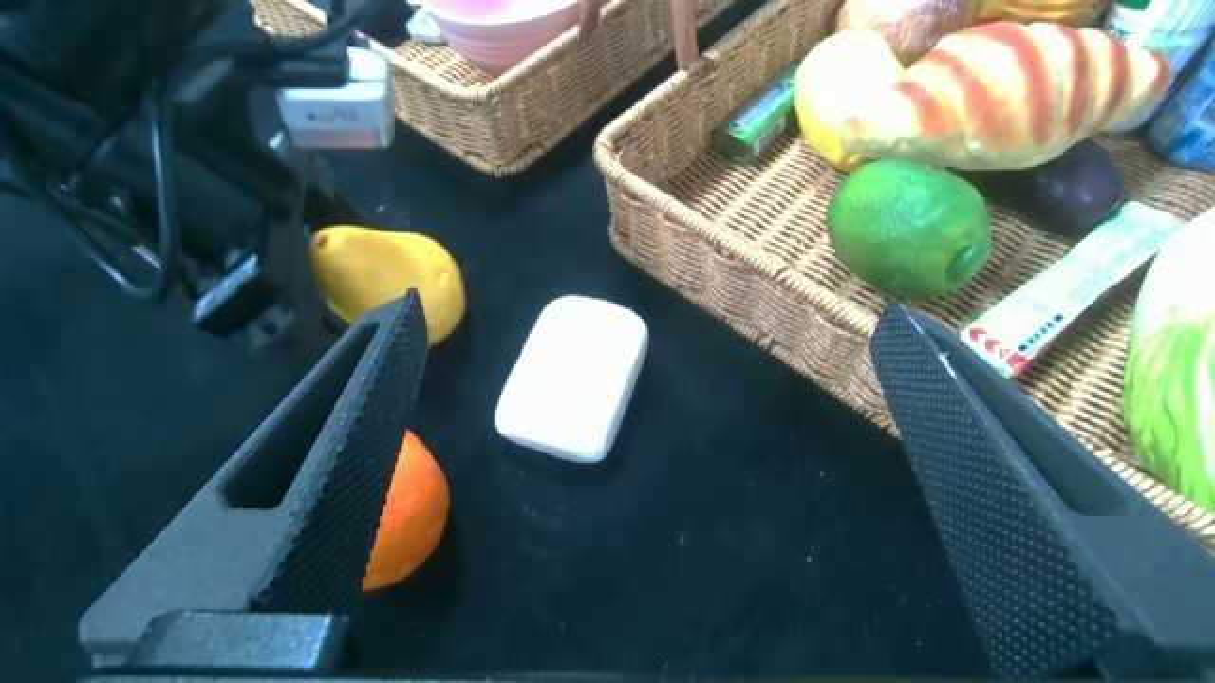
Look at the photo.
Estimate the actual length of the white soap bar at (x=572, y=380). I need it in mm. 86 mm
